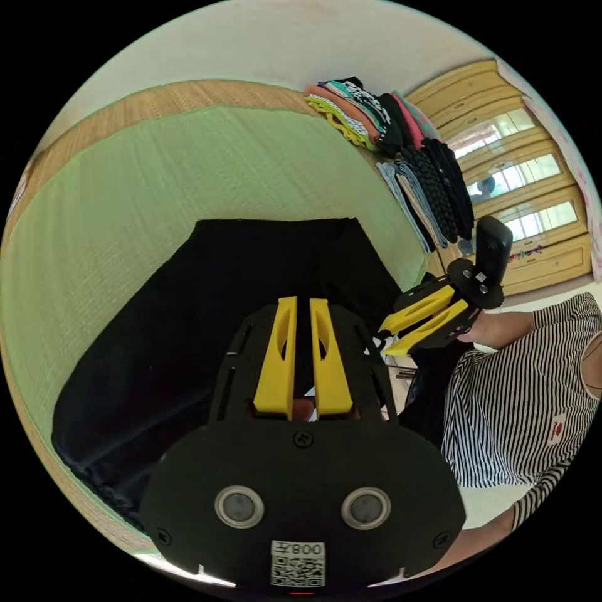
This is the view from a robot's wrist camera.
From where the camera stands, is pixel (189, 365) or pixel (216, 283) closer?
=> Pixel (189, 365).
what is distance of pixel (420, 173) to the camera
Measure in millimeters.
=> Looks like 473 millimetres.
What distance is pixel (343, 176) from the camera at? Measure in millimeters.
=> About 424 millimetres.
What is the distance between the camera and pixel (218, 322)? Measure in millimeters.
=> That's 201 millimetres.
